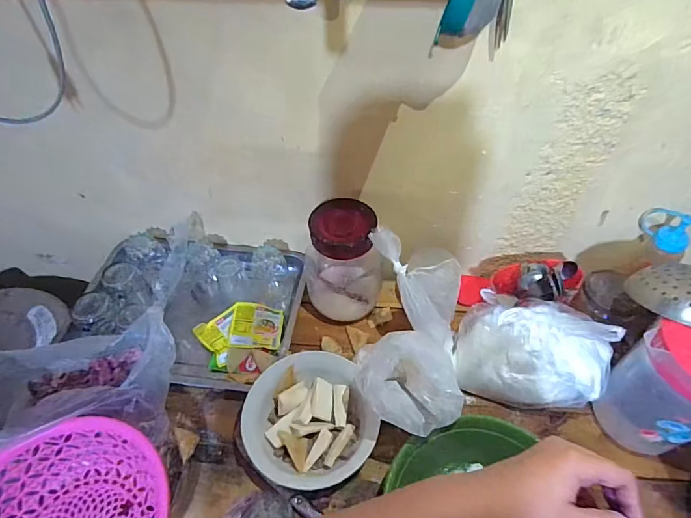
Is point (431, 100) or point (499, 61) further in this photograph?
point (431, 100)

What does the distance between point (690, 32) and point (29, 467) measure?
3.165 feet

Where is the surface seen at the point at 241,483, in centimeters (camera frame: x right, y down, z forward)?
(-14.1, 30.6, 57.8)

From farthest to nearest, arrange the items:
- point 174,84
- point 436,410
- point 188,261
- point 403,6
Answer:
1. point 188,261
2. point 174,84
3. point 436,410
4. point 403,6

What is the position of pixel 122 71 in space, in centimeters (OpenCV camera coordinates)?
(-30.8, -25.8, 58.7)

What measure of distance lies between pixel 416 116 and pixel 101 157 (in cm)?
71.8

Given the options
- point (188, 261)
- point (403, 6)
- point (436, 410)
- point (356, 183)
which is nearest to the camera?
point (403, 6)

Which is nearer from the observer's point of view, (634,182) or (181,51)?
(181,51)

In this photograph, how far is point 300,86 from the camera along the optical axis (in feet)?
1.918

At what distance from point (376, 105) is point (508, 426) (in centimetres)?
46.4

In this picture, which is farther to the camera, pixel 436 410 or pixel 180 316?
pixel 180 316

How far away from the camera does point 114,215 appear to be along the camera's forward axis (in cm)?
106.4

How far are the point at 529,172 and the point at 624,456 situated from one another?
16.80 inches

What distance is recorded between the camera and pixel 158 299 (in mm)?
709

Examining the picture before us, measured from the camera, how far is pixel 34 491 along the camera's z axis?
571 mm

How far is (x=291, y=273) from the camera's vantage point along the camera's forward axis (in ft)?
2.631

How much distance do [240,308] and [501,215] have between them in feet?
1.548

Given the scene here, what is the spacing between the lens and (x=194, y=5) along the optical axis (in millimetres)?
517

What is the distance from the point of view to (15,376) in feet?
2.057

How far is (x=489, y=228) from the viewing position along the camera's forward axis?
71.8 centimetres

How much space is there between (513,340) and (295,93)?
46.3 cm

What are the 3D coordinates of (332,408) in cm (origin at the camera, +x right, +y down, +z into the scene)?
(-1.9, 21.9, 62.4)

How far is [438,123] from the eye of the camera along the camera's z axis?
719 mm
